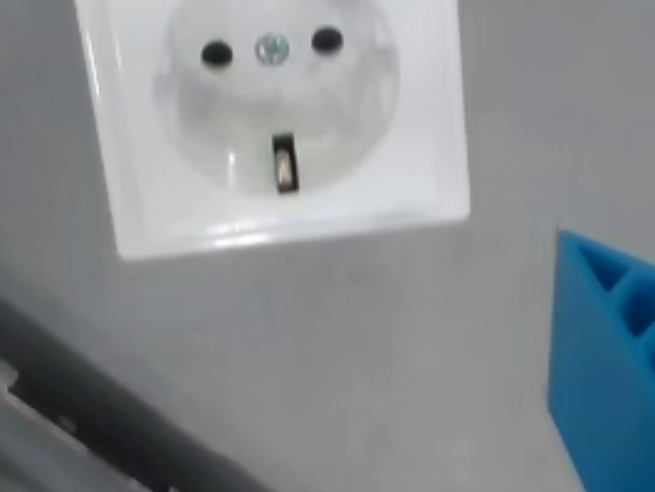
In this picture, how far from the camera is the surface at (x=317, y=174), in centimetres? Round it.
Around 25 centimetres
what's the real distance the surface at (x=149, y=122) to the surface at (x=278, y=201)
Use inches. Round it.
Around 1 inch
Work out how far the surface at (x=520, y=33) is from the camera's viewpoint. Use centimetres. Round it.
Around 29 centimetres
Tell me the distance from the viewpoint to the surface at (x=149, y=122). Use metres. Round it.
Around 0.25 metres
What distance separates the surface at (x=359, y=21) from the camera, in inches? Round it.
Around 10 inches
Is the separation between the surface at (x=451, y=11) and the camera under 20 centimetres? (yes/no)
No
